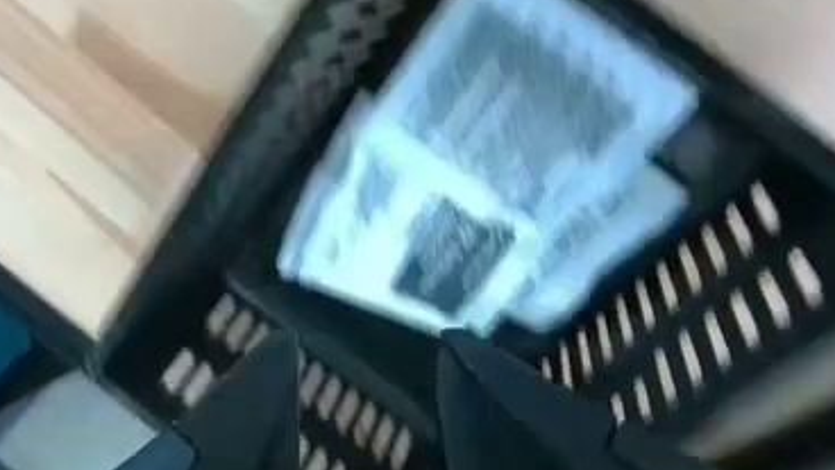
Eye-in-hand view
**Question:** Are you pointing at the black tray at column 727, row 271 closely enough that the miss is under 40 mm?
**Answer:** Nope

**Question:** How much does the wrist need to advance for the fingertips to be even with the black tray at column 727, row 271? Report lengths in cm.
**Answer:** 5.4 cm

